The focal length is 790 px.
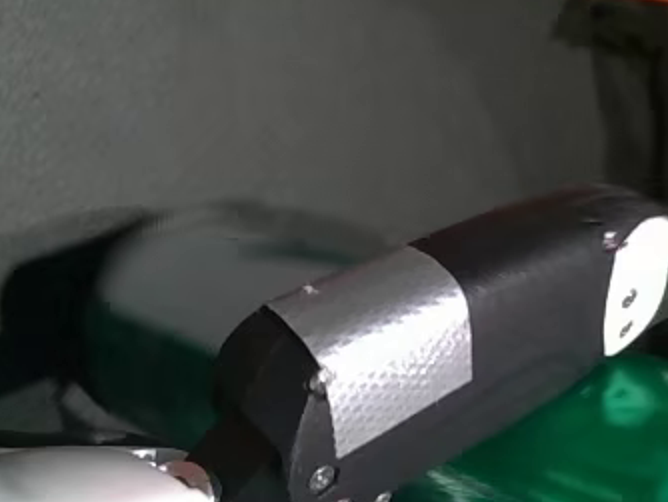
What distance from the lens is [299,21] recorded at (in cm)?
21.6

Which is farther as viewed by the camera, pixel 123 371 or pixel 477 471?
pixel 123 371

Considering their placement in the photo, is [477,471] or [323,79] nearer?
[477,471]

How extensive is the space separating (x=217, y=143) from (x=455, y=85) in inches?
3.57

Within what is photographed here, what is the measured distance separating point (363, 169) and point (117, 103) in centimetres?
7.6

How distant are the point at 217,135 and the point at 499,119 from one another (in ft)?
0.37

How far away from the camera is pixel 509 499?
110 millimetres

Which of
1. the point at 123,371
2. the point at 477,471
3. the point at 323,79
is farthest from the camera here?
the point at 323,79

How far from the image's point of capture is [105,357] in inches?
7.06

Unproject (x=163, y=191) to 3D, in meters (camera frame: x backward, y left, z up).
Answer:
(-0.198, 0.040, 0.014)

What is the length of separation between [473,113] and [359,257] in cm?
6.6

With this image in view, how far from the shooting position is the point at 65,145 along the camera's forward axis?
0.18 meters

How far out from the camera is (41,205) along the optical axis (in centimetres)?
18.0

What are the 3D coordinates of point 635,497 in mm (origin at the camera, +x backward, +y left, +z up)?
(-101, -41, -34)

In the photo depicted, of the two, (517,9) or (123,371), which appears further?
(517,9)

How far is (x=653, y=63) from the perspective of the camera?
0.34 metres

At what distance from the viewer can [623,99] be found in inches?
12.85

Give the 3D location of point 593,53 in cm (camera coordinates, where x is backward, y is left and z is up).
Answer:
(-30.7, -10.1, 7.7)

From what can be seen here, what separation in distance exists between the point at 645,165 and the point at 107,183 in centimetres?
24.9

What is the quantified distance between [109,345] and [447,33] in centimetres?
14.4

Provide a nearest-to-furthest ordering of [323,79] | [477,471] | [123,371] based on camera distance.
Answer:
[477,471], [123,371], [323,79]

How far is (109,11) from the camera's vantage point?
18.4cm

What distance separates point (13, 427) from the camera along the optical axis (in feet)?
0.59
